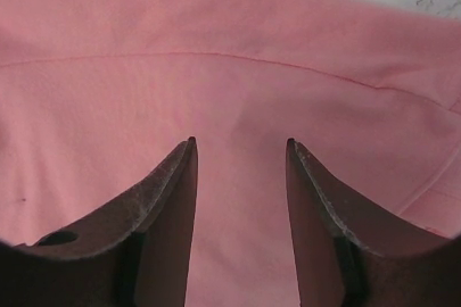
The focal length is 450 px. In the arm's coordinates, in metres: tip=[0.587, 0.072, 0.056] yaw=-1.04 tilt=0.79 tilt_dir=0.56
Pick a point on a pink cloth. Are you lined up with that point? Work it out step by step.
Pink cloth: at (59, 73)
Where the gripper would land if it went straight down: (243, 137)
Error right in the picture ~ -0.078 m
Error up in the picture ~ 0.026 m
Picture right, in the arm's axes = (cos(yaw), sin(yaw)) = (cos(-1.04), sin(-1.04)) = (0.506, -0.862)
Picture up, in the arm's axes = (-sin(yaw), cos(yaw)) = (0.862, 0.506)
Move = error right * picture right + error up * picture up = -0.078 * (0.506, -0.862) + 0.026 * (0.862, 0.506) = (-0.017, 0.080) m
New position = tip + move = (0.587, 0.072) + (-0.017, 0.080) = (0.570, 0.152) m
Distance to move = sqrt((-0.017)**2 + 0.080**2) = 0.082 m
Lined up (within 0.02 m)? 0.082 >= 0.02, so no
